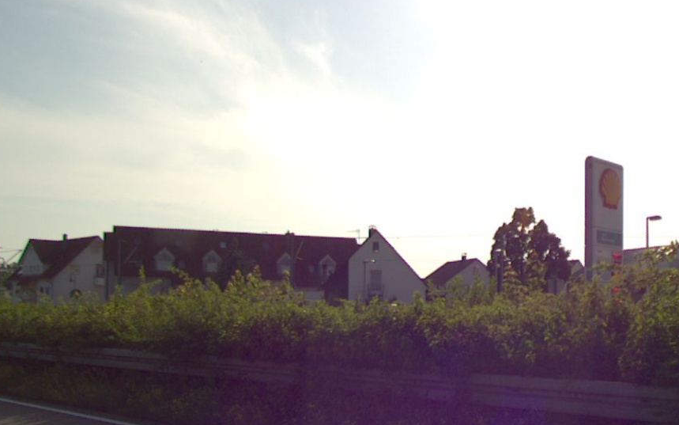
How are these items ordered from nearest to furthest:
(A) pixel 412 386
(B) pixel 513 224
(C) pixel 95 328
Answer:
(A) pixel 412 386 → (C) pixel 95 328 → (B) pixel 513 224

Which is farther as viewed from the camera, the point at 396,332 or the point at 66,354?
the point at 66,354

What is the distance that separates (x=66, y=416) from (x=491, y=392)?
640cm

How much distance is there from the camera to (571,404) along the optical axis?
6.40 meters

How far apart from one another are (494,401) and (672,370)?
1775 mm

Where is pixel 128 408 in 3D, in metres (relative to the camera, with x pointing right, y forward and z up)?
(-2.91, 11.43, -2.69)

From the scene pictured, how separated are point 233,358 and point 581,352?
5.07 metres

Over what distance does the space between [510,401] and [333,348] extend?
2436mm

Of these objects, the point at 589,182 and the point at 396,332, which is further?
the point at 589,182

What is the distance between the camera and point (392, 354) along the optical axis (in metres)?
7.89

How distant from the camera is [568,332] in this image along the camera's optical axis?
7.23 m

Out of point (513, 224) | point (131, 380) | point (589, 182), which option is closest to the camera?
point (131, 380)

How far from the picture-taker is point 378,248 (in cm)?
7603

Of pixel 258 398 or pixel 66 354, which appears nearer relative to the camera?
pixel 258 398

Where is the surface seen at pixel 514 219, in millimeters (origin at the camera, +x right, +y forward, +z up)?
(12116, 53642, -428)

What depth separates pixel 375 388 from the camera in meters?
8.22

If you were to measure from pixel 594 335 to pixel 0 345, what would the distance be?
525 inches

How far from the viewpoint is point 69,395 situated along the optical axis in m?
12.5

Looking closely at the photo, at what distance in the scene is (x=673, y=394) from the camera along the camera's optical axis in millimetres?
5723

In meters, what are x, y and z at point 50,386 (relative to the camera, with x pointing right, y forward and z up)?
(-4.61, 13.41, -2.76)

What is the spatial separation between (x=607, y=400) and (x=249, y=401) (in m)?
4.99

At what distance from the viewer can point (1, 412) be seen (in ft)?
38.5

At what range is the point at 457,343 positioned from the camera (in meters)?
7.45
